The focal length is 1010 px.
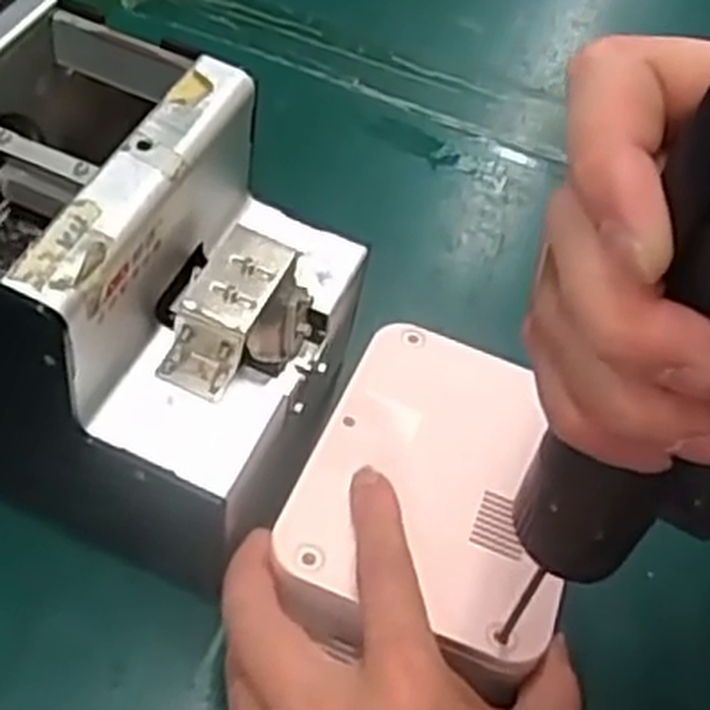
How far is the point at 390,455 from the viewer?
0.39 m

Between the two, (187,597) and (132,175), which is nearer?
(132,175)

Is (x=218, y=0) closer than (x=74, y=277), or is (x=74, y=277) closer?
(x=74, y=277)

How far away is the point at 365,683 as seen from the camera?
0.30 m

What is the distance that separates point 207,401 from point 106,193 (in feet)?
0.28

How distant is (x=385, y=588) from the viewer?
0.32 metres

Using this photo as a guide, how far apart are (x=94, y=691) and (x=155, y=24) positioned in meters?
0.38

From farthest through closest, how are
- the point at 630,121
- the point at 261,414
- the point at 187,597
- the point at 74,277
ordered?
1. the point at 187,597
2. the point at 261,414
3. the point at 74,277
4. the point at 630,121

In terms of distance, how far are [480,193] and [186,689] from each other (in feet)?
0.95

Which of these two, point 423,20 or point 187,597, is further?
point 423,20

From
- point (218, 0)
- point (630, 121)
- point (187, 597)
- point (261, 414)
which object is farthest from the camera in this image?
point (218, 0)

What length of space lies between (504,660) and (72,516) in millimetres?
175

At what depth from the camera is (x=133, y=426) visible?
0.35m

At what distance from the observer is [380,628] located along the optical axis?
307 mm

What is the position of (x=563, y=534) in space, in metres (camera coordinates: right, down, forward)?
(0.055, 0.045, 0.275)

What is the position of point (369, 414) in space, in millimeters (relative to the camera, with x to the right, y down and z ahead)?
(6, 21, 397)

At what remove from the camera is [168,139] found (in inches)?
13.19

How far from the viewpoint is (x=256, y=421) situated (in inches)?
14.14

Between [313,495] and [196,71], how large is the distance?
15.6 cm

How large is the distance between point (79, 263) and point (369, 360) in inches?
5.78

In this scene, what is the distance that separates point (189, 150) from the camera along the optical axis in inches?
13.14

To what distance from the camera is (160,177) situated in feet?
1.07

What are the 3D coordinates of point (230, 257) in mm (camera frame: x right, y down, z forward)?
(-45, -36, 364)
